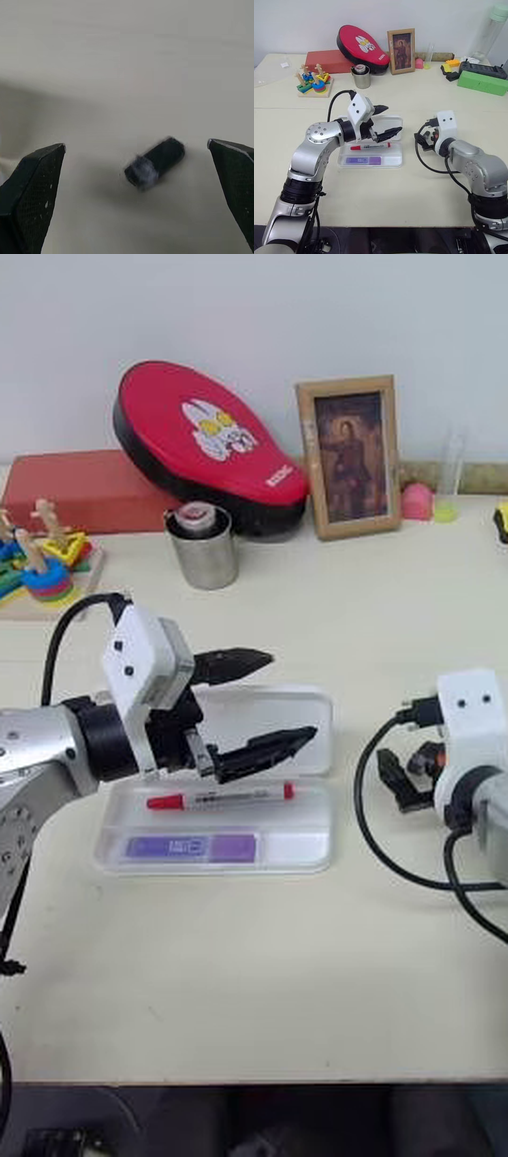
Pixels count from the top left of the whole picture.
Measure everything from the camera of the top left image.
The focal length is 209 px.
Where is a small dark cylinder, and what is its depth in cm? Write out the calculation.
Location: (154, 162)
Edge pixels: (132, 184), (177, 140)
Apparent size = √((177 - 132)² + (184 - 140)²) = 63 px
Physical size ≈ 3.8 cm
Depth = focal length · physical size / apparent size = 209 · 3.8 / 63 = 12.6 cm
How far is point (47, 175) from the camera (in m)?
0.078
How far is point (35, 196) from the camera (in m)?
0.067
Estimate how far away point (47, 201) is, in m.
0.077
